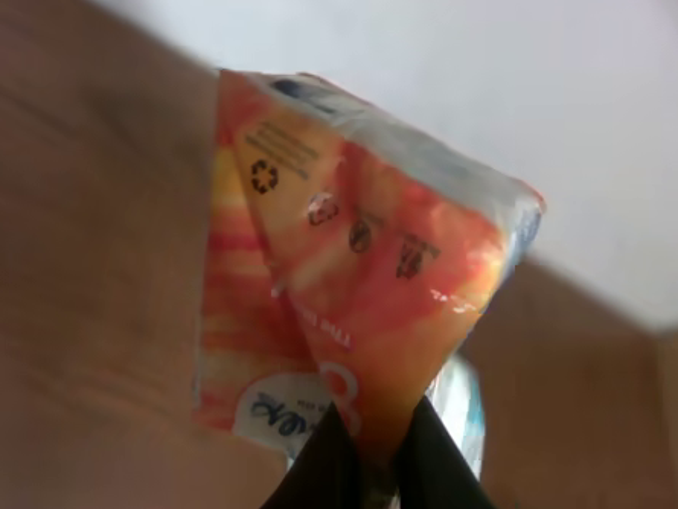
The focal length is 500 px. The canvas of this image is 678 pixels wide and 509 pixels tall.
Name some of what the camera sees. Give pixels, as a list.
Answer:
- orange packet (340, 262)

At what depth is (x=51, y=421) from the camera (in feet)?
1.186

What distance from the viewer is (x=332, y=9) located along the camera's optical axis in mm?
430

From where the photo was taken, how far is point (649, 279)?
0.847 m

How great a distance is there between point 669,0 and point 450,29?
0.579ft

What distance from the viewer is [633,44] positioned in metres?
0.417

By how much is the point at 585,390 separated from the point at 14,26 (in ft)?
2.763

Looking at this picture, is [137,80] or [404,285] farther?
[137,80]

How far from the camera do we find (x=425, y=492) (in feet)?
0.194

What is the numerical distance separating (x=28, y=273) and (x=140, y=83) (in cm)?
20.0

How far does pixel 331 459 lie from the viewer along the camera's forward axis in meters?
0.068

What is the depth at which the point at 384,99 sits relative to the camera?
0.523 metres

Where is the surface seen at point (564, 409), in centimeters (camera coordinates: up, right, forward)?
(-22.9, 33.4, 71.1)

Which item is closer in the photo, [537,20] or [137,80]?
[537,20]

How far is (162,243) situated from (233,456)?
0.192 metres

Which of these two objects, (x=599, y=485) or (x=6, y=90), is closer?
(x=6, y=90)

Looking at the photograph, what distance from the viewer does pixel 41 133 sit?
40.9 cm

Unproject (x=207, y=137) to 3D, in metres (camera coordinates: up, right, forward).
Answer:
(0.115, -0.128, 0.494)
